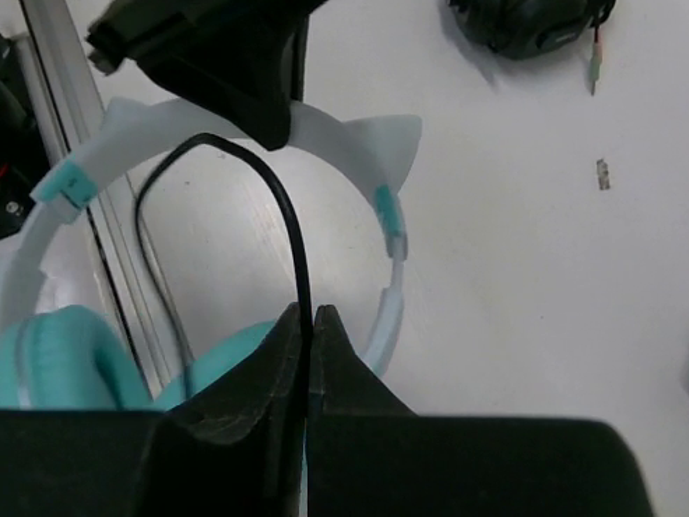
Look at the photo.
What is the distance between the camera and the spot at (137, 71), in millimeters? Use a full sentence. In this image, the depth of the spot at (137, 71) is roughly 506 millimeters.
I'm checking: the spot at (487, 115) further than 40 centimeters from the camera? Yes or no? yes
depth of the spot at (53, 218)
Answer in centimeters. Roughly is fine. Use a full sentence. Seen from the camera, the spot at (53, 218) lies at a depth of 26 centimeters.
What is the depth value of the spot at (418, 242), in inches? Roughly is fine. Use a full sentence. In this image, the depth of the spot at (418, 242) is roughly 18 inches.
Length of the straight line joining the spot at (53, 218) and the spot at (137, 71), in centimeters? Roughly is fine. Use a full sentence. The vector from the spot at (53, 218) to the spot at (137, 71) has a length of 30 centimeters.
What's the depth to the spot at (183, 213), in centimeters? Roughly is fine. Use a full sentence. Relative to the camera, the spot at (183, 213) sits at a depth of 46 centimeters.
